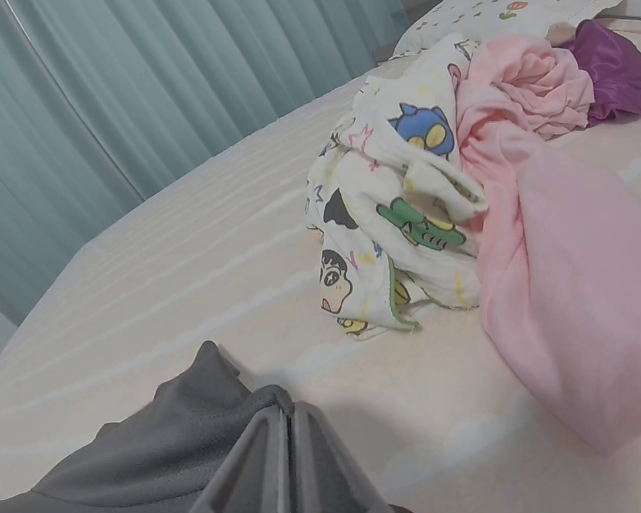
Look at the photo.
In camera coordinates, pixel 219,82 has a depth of 1.139 m.
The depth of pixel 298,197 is 0.352 m.
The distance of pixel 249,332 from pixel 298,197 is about 0.196 m.
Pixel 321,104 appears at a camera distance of 0.847 m.
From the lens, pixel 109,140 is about 1.131 m away.
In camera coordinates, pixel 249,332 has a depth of 0.208 m.
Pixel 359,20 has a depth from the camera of 1.175 m.
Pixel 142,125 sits 1.143 m from the camera.
